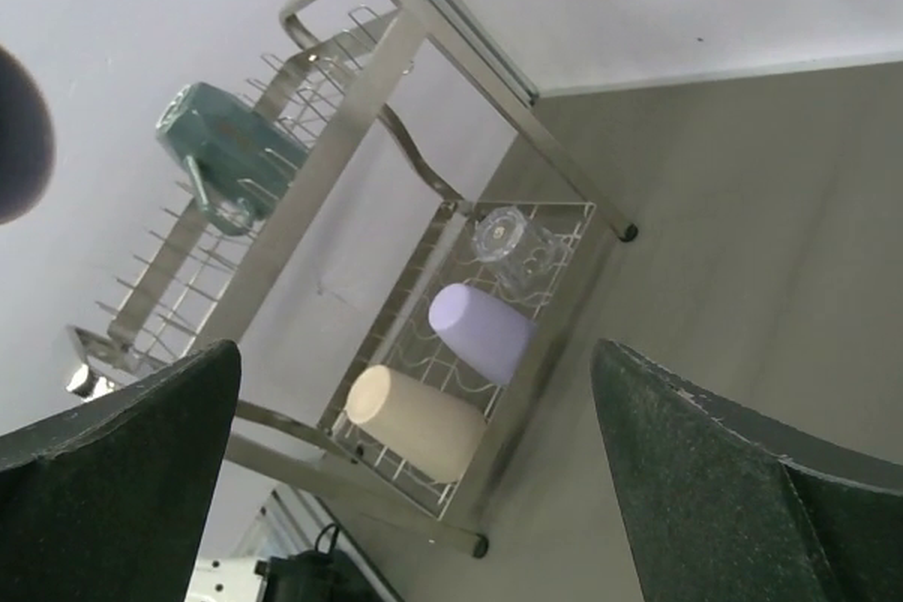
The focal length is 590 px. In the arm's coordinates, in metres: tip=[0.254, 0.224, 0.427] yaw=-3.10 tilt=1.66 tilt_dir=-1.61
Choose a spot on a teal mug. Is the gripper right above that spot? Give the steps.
Teal mug: pixel (222, 134)
Spot straight below the gripper: below the picture
Error right in the picture: about -0.205 m
Error up in the picture: about 0.331 m
Picture right, in the arm's axes = (cos(yaw), sin(yaw)) = (cos(-3.10), sin(-3.10)) = (-0.999, -0.042)
Picture up, in the arm's axes = (-sin(yaw), cos(yaw)) = (0.042, -0.999)
Move = error right * picture right + error up * picture up = -0.205 * (-0.999, -0.042) + 0.331 * (0.042, -0.999) = (0.219, -0.322) m
New position = tip + move = (0.254, 0.224) + (0.219, -0.322) = (0.473, -0.098) m
Length of the move = sqrt(0.219^2 + (-0.322)^2) = 0.389 m
Lined up (within 0.02 m)? 0.389 >= 0.02, so no
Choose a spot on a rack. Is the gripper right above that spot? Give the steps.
Rack: pixel (386, 72)
Spot straight below the gripper: below the picture
Error right in the picture: about -0.079 m
Error up in the picture: about 0.361 m
Picture right, in the arm's axes = (cos(yaw), sin(yaw)) = (cos(-3.10), sin(-3.10)) = (-0.999, -0.042)
Picture up, in the arm's axes = (-sin(yaw), cos(yaw)) = (0.042, -0.999)
Move = error right * picture right + error up * picture up = -0.079 * (-0.999, -0.042) + 0.361 * (0.042, -0.999) = (0.094, -0.357) m
New position = tip + move = (0.254, 0.224) + (0.094, -0.357) = (0.348, -0.133) m
Length of the move = sqrt(0.094^2 + (-0.357)^2) = 0.369 m
Lined up (within 0.02 m)? 0.369 >= 0.02, so no
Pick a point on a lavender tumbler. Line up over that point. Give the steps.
Lavender tumbler: pixel (482, 331)
Spot straight below the gripper: below the picture
Error right in the picture: about -0.161 m
Error up in the picture: about 0.284 m
Picture right, in the arm's axes = (cos(yaw), sin(yaw)) = (cos(-3.10), sin(-3.10)) = (-0.999, -0.042)
Picture up, in the arm's axes = (-sin(yaw), cos(yaw)) = (0.042, -0.999)
Move = error right * picture right + error up * picture up = -0.161 * (-0.999, -0.042) + 0.284 * (0.042, -0.999) = (0.173, -0.277) m
New position = tip + move = (0.254, 0.224) + (0.173, -0.277) = (0.427, -0.053) m
Length of the move = sqrt(0.173^2 + (-0.277)^2) = 0.327 m
Lined up before moving (within 0.02 m)? 0.327 >= 0.02, so no
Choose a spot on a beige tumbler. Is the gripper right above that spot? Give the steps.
Beige tumbler: pixel (416, 421)
Spot straight below the gripper: below the picture
Error right in the picture: about -0.238 m
Error up in the picture: about 0.211 m
Picture right, in the arm's axes = (cos(yaw), sin(yaw)) = (cos(-3.10), sin(-3.10)) = (-0.999, -0.042)
Picture up, in the arm's axes = (-sin(yaw), cos(yaw)) = (0.042, -0.999)
Move = error right * picture right + error up * picture up = -0.238 * (-0.999, -0.042) + 0.211 * (0.042, -0.999) = (0.247, -0.201) m
New position = tip + move = (0.254, 0.224) + (0.247, -0.201) = (0.501, 0.023) m
Length of the move = sqrt(0.247^2 + (-0.201)^2) = 0.318 m
Lined up (within 0.02 m)? 0.318 >= 0.02, so no
